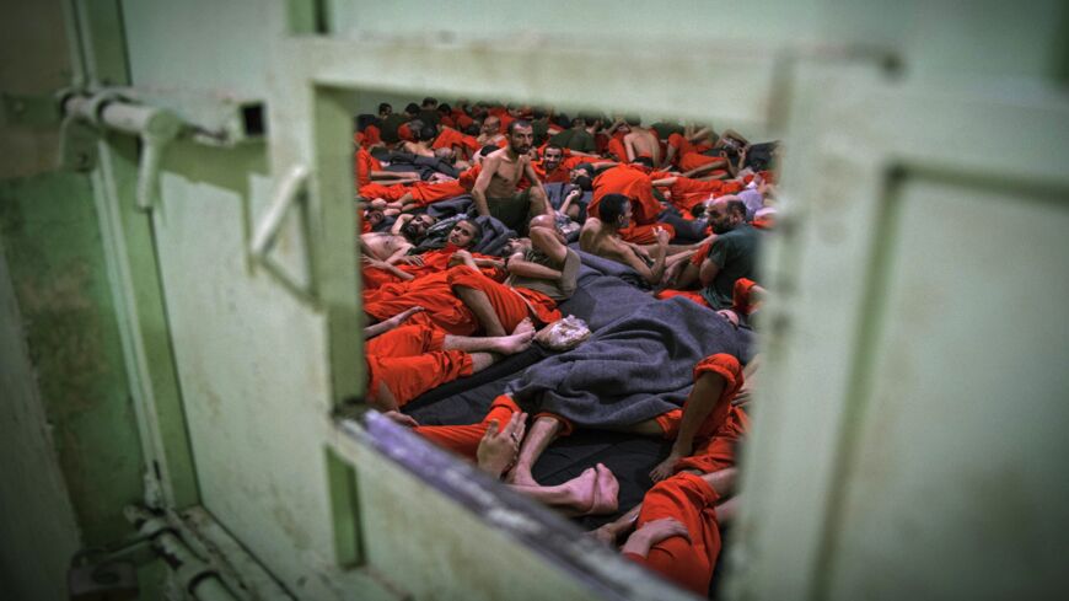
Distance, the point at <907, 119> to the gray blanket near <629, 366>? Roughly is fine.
around 2.7 metres
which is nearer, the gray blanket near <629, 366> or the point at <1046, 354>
the point at <1046, 354>
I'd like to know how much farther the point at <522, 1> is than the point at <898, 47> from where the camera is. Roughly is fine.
around 0.3 metres
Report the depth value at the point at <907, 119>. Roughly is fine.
around 1.5 metres
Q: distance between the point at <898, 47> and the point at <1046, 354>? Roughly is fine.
around 0.5 metres
